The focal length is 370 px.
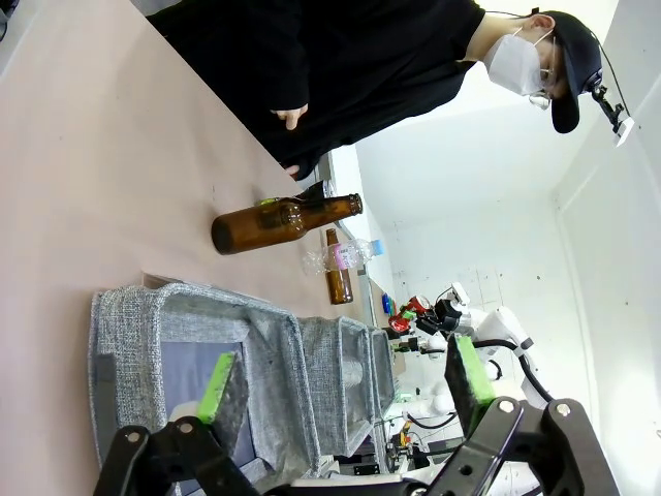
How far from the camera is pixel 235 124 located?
58.6cm

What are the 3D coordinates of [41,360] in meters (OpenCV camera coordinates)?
(-0.203, 0.075, 0.200)

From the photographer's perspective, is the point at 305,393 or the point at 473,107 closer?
the point at 305,393

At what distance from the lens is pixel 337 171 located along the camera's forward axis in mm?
1379

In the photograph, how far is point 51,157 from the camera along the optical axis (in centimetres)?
23.4

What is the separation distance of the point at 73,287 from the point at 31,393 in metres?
0.09

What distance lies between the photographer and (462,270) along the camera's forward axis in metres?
3.83

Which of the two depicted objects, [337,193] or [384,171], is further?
[384,171]

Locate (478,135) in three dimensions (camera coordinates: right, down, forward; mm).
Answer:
(1139, -904, 2633)

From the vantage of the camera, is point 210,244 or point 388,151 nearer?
point 210,244

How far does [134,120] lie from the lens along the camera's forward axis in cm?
34.3

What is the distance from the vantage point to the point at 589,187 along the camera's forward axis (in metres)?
2.72

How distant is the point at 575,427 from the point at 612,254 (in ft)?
10.88

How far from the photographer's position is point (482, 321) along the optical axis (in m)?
1.05

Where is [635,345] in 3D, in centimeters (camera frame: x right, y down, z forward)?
(244.9, 73.7, 222.6)

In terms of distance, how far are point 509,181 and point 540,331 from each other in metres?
1.56

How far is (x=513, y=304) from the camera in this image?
3.56 metres

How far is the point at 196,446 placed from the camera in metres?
0.10

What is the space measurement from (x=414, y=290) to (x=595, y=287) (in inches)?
74.75

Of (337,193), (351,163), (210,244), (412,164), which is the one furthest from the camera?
(412,164)

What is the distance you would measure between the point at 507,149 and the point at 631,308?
1.68 m

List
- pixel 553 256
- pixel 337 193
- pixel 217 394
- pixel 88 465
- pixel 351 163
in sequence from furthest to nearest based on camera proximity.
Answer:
pixel 553 256 → pixel 351 163 → pixel 337 193 → pixel 88 465 → pixel 217 394

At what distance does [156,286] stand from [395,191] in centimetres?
323.3
